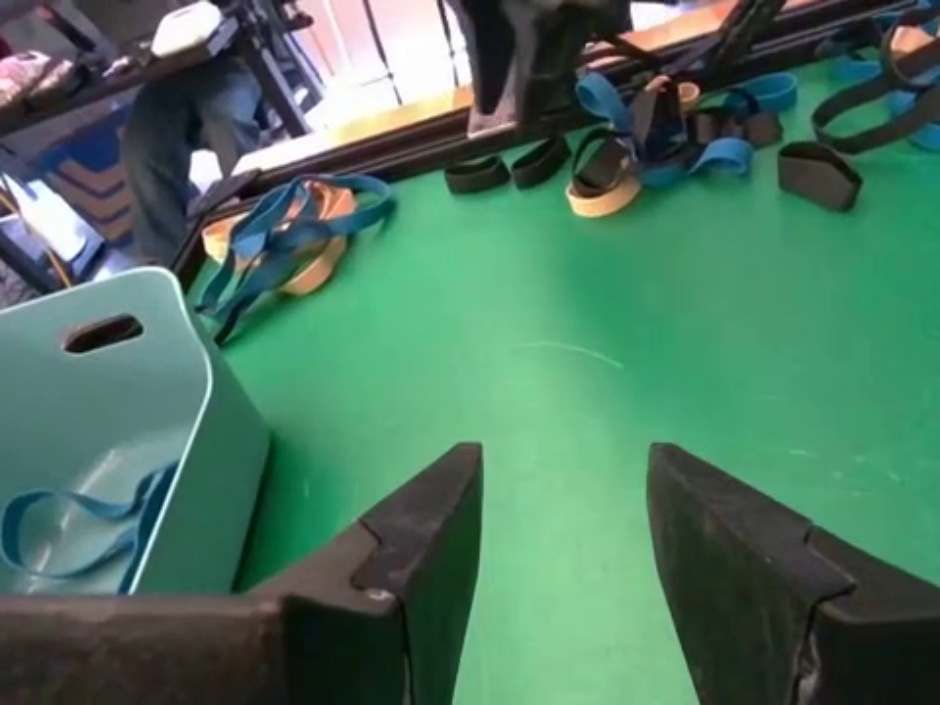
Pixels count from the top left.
**What's the horizontal offset of the teal basket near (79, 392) from the tool tip in this view?**
left: 11 inches

**How much distance separates the camera from the teal basket?**
16 inches

